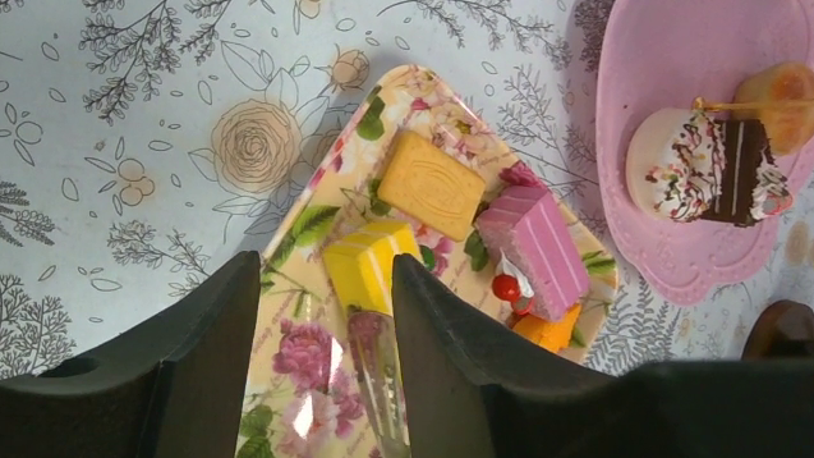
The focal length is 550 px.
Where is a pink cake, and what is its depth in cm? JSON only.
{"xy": [522, 224], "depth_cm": 26.6}
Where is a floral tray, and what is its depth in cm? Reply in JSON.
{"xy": [307, 444], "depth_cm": 25.5}
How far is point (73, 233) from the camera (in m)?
0.203
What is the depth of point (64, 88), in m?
0.195
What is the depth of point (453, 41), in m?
0.272
